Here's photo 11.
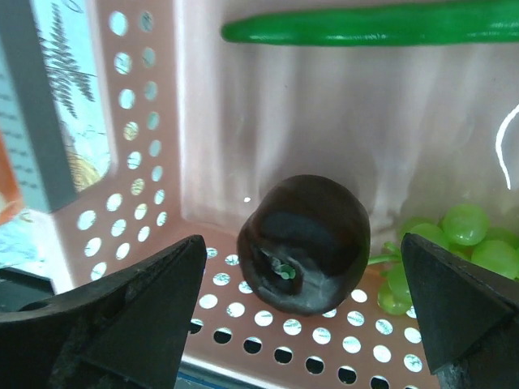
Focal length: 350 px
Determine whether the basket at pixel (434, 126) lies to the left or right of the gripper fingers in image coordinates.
Right.
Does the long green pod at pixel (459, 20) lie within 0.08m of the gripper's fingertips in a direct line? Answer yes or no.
No.
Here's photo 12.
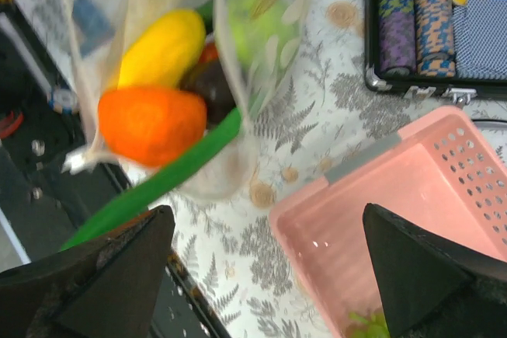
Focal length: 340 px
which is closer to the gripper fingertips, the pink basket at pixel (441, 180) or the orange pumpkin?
The orange pumpkin.
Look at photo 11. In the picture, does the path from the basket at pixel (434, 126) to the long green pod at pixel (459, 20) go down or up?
Up.
